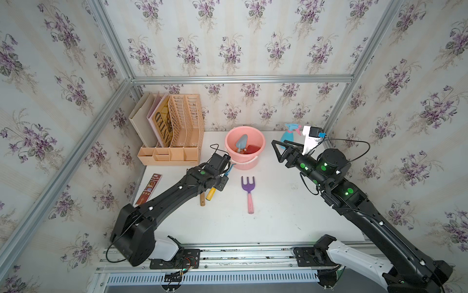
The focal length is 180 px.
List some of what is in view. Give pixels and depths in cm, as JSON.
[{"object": "purple rake pink handle", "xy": [249, 186], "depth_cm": 95.4}, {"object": "red shovel wooden handle", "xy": [250, 149], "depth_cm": 99.6}, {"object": "pink folder", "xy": [159, 100], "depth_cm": 94.8}, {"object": "pink plastic bucket", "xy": [244, 145], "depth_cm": 104.5}, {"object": "beige plastic file organizer", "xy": [186, 117], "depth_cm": 108.0}, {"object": "yellow lettered book", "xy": [162, 120], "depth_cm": 97.2}]
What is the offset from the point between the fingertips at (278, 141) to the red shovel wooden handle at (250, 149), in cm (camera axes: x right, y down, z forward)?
-6.7, 3.2, 36.4
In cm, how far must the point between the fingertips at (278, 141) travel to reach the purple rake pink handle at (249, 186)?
40.5
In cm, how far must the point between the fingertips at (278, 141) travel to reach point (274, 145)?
4.7
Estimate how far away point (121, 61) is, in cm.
86.1
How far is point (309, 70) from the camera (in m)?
0.965
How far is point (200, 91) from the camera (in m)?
1.062
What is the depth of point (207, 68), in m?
0.951
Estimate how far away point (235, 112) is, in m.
1.176
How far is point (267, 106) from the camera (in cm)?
114.3
